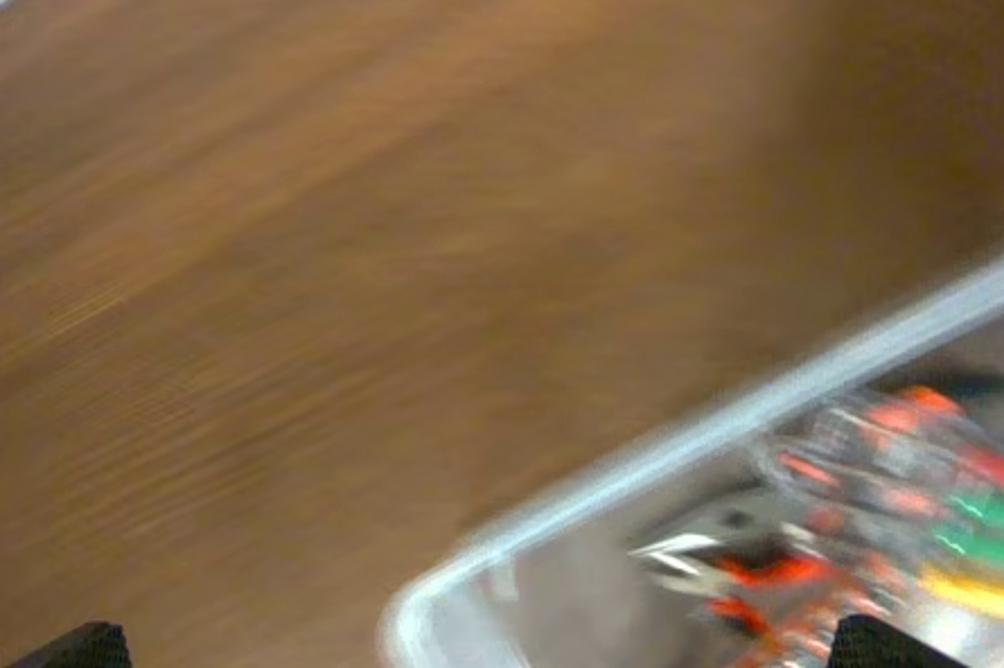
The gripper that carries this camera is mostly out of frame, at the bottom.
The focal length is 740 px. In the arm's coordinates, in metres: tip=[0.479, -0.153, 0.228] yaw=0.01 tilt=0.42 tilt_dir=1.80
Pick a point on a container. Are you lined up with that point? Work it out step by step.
Container: pixel (540, 644)
Going straight down, the gripper lands at: (532, 451)
Offset right in the picture ≈ 0.004 m
Offset up in the picture ≈ -0.089 m
Picture right, in the arm's axes = (cos(yaw), sin(yaw)) = (cos(0.01), sin(0.01)) = (1.000, 0.010)
Picture up, in the arm's axes = (-sin(yaw), cos(yaw)) = (-0.010, 1.000)
Move = offset right × picture right + offset up × picture up = 0.004 × (1.000, 0.010) + (-0.089) × (-0.010, 1.000) = (0.005, -0.089) m
Goal = tip + move = (0.479, -0.153) + (0.005, -0.089) = (0.484, -0.242) m
Distance to move = √(0.005² + (-0.089)²) = 0.089 m
Lined up (within 0.02 m)? 0.089 ≥ 0.02, so no
